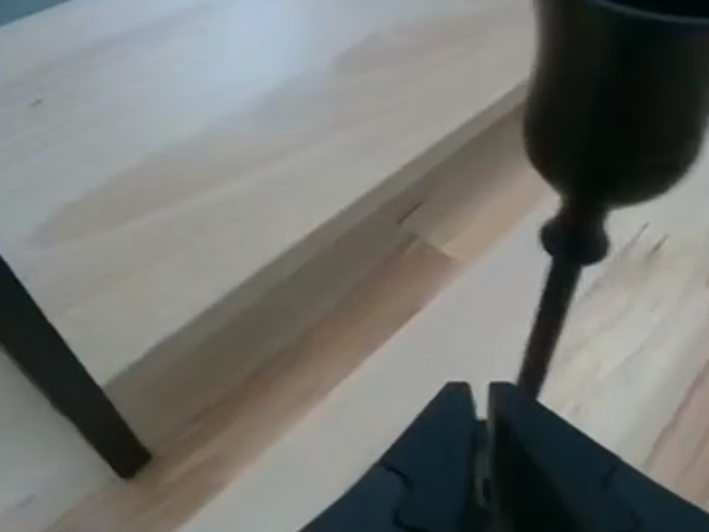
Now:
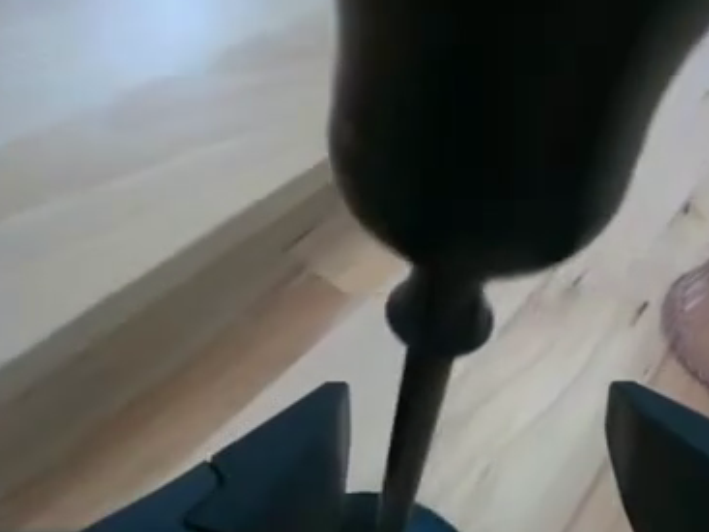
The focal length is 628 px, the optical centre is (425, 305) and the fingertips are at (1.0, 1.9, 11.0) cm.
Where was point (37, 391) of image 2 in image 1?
[219, 335]
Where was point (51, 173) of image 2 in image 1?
[210, 164]
